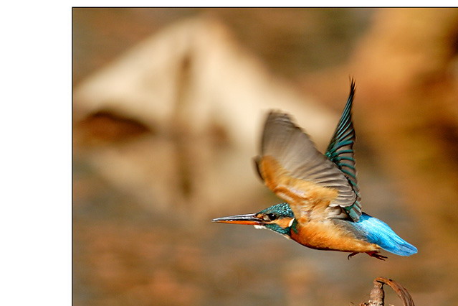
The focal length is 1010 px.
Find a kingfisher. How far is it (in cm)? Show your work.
Position in the image: (317, 192)
Endpoints: (263, 128), (380, 259)
Apparent span = √((380 - 263)² + (259 - 128)²) = 176 px
Real span ≈ 13.9 cm
Distance from the camera = focal length · real span / apparent span = 1010 · 13.9 / 176 = 79.8 cm
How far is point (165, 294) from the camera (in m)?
0.88
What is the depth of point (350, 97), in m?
0.85
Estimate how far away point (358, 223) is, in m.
0.82
